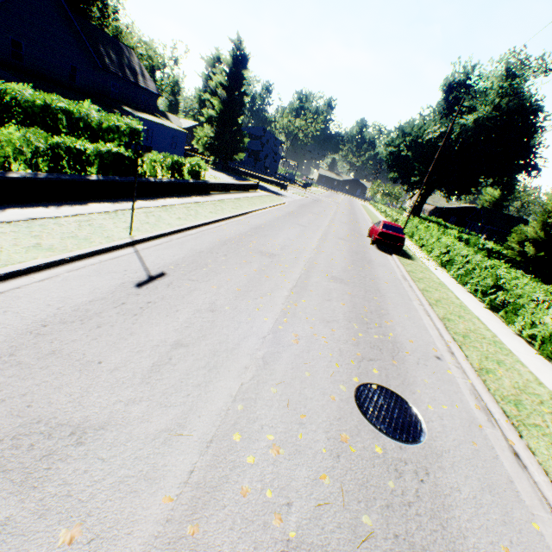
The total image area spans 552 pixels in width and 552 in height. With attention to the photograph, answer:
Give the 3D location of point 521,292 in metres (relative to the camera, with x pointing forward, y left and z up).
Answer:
(9.88, -8.79, -0.60)

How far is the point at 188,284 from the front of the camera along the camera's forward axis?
6.30 m

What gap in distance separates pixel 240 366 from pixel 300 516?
2062 millimetres

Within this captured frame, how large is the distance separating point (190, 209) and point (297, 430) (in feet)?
36.2

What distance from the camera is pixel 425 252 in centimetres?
2033

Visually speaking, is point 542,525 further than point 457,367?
No

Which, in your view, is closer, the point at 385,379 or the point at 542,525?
the point at 542,525

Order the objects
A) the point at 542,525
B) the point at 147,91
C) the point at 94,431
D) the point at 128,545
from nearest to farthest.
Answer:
the point at 128,545
the point at 94,431
the point at 542,525
the point at 147,91

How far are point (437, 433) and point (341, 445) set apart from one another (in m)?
1.81

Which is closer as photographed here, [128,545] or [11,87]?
[128,545]

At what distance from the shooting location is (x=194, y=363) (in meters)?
4.13

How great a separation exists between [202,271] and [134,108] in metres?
35.7

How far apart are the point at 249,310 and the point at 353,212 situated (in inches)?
1397

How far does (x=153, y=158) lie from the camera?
13.2 meters

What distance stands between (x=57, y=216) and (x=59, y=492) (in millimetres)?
7336

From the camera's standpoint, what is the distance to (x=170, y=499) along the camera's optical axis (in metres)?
2.52

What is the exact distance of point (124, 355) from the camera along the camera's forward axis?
3.89 metres

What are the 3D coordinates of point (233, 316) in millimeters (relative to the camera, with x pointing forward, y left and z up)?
(5590, 865, -830)

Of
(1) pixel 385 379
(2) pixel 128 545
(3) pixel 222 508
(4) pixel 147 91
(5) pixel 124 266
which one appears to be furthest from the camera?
(4) pixel 147 91

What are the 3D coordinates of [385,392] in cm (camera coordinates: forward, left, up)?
(481, -192, -202)

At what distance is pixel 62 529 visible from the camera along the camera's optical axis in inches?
84.6

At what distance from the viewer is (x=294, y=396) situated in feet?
13.5

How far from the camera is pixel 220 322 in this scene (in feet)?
17.4
